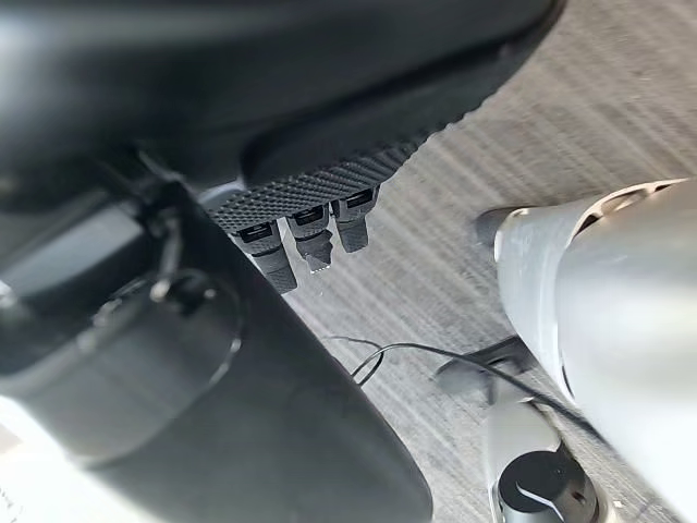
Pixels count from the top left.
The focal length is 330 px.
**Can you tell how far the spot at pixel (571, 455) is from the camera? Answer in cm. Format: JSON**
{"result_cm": 31.0}

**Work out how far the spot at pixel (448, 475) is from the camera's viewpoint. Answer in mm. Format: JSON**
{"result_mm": 682}

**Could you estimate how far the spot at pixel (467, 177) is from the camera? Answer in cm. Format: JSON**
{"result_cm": 56.8}

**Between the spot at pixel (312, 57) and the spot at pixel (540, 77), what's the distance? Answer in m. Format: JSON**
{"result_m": 0.643}

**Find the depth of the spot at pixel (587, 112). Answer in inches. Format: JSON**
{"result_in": 20.7}

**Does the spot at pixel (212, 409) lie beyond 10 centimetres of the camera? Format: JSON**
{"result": false}

